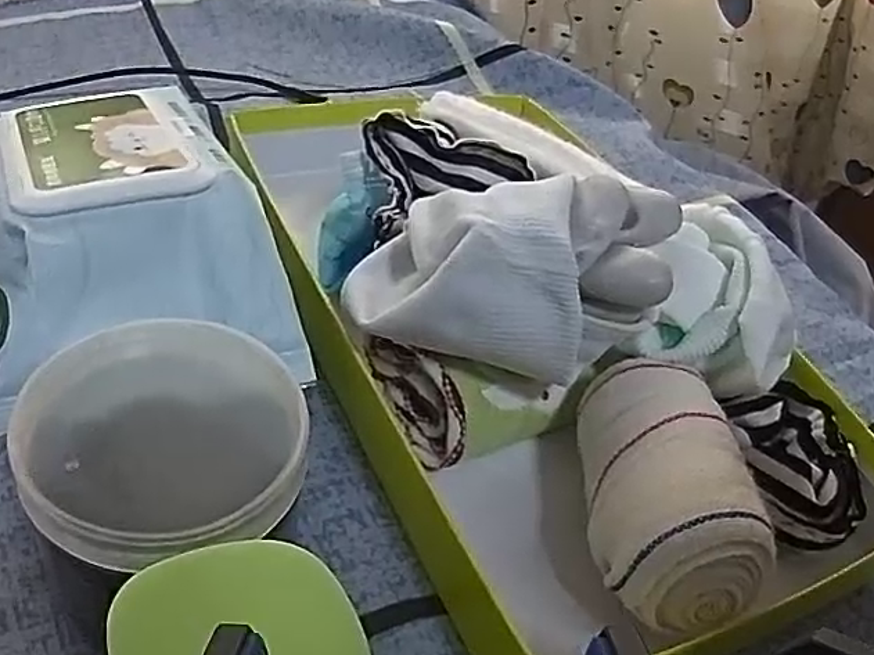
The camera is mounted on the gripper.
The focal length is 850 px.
(1) Hooking the wipes pack and towing it rightward across the picture would take it which way, away from the centre or toward the centre? Answer in JSON.
Solution: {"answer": "toward the centre"}
(2) To remove the wipes pack from the shot by discarding one half, right or left, which half goes? Answer in JSON.
Solution: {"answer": "left"}
